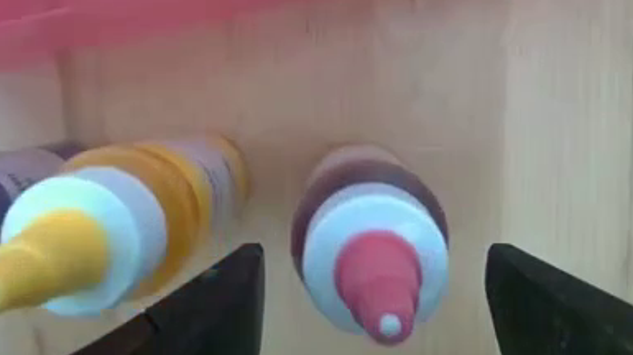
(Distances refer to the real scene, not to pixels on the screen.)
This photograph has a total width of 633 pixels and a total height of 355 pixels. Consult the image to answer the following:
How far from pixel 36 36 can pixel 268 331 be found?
5.22 inches

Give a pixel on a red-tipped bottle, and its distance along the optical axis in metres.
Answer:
[367, 258], 0.085 metres

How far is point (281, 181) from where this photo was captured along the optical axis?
191mm

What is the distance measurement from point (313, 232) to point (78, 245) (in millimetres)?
40

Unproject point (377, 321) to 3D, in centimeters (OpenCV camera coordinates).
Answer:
(0.8, 2.0, 7.2)

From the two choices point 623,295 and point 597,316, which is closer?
point 597,316

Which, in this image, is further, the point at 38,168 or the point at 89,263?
the point at 38,168

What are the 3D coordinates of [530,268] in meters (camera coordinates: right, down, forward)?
(0.036, 0.015, 0.087)

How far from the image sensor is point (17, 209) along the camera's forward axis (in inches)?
3.80

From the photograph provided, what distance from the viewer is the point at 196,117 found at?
0.189 metres

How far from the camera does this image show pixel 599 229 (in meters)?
0.188

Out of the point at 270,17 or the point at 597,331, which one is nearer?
the point at 597,331

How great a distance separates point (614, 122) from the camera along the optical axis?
7.17 inches

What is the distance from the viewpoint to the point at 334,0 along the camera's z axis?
7.14 inches

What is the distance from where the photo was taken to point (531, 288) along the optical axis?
0.084 metres

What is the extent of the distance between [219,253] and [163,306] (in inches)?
4.78

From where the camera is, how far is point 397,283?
0.256 ft

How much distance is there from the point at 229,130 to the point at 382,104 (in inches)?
2.14
